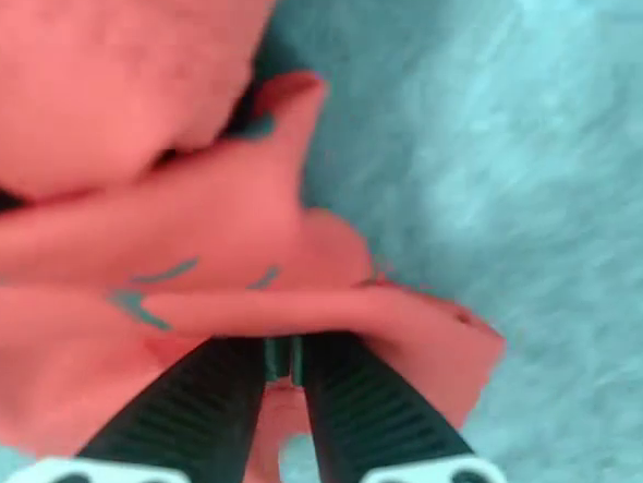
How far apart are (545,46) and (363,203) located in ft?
0.155

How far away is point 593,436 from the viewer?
14.1 cm

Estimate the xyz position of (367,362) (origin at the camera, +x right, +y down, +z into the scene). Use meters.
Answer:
(0.010, 0.027, 0.108)

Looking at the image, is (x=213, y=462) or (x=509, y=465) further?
(x=509, y=465)

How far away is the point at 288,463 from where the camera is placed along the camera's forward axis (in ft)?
0.479

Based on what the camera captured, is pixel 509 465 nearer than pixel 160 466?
No

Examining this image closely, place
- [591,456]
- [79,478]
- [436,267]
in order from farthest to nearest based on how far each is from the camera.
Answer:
[591,456], [436,267], [79,478]

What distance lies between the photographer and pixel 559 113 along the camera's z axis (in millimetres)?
100

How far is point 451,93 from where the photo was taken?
0.099m

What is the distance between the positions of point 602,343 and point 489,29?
0.085 meters

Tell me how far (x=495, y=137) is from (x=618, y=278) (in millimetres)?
48

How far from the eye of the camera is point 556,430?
0.462 ft

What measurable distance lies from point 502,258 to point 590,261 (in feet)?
0.067

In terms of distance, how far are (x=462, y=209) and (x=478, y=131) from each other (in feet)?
0.059

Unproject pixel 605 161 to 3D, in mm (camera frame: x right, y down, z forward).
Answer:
(60, -17, 104)

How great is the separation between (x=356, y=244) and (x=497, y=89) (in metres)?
0.043

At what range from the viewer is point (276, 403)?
5.14 inches

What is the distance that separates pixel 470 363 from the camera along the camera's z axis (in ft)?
0.374

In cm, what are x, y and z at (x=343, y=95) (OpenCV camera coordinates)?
(0.5, -3.0, 10.0)

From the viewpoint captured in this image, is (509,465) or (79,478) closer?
(79,478)

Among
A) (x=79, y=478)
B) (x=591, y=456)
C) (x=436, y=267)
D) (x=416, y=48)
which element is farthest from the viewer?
(x=591, y=456)

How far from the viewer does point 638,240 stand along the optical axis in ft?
0.369

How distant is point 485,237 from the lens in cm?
11.3
